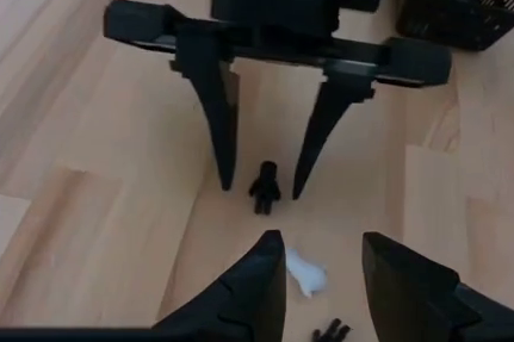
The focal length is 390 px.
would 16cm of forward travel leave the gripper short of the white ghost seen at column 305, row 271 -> nope
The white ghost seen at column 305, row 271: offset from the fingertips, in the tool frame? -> left: 0.5cm; down: 7.2cm; forward: 10.5cm
